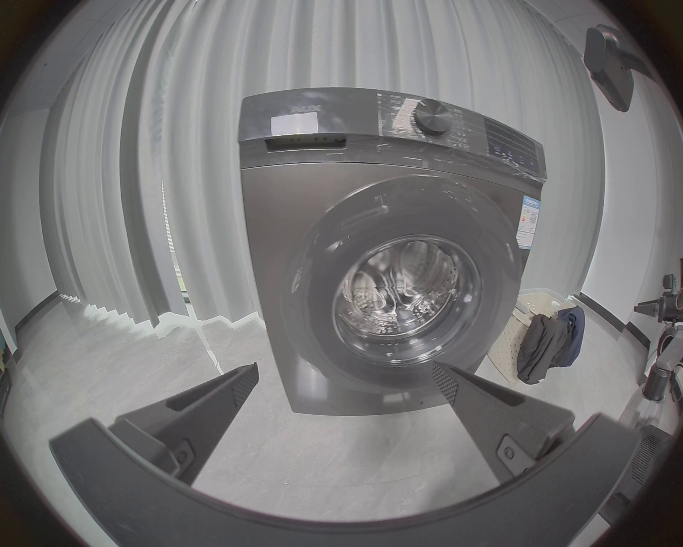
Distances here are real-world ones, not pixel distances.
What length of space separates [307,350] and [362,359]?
122 millimetres

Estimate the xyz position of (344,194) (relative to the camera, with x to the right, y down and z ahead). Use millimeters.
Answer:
(5, -116, 263)

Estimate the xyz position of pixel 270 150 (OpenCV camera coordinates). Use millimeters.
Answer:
(-105, -183, 234)

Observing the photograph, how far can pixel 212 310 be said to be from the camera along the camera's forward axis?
95.1 centimetres

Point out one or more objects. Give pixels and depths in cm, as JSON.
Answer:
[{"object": "washing machine", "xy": [398, 241], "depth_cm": 28.2}]

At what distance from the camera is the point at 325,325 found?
339 mm

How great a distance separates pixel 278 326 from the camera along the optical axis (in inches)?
14.36

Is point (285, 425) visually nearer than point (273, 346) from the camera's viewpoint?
No

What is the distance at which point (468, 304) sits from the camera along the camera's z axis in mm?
352

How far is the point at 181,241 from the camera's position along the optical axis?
0.749 meters

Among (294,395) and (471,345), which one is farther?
(294,395)

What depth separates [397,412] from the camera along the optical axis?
0.540 metres

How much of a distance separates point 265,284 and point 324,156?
23.7 cm

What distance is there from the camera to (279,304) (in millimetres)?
344

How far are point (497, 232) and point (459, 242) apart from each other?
72 mm

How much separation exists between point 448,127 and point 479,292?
29.9 cm

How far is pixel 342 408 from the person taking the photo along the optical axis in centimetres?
50.4

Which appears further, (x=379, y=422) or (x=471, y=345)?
(x=379, y=422)
